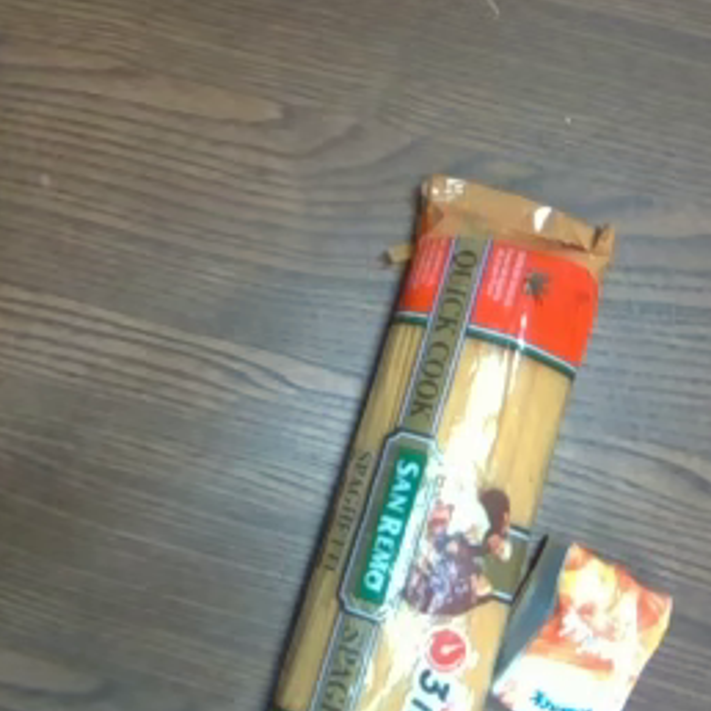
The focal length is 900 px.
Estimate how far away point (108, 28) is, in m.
0.448
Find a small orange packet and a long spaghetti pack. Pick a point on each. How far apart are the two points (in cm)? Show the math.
Small orange packet: at (593, 618), depth ≈ 37.2 cm
Long spaghetti pack: at (420, 560), depth ≈ 37.1 cm
Difference across the image ≈ 7.7 cm
Depth difference = 37.2 - 37.1 = 0.1 cm
Total distance = √(difference across the image² + depth difference²) = √(7.7² + 0.1²) = 7.7 cm
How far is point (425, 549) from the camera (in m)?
0.371
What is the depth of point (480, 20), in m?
0.451
